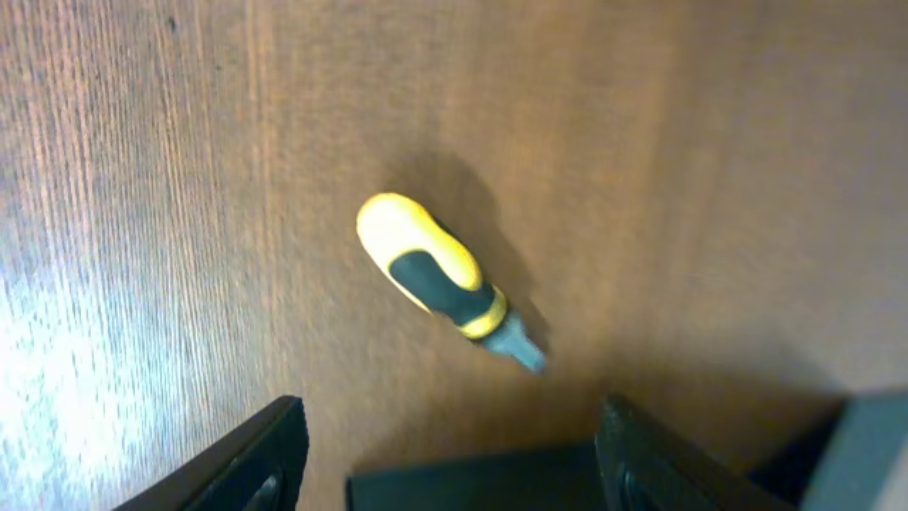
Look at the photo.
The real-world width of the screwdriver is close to 2.7 cm.
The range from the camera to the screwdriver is 16.4 cm.
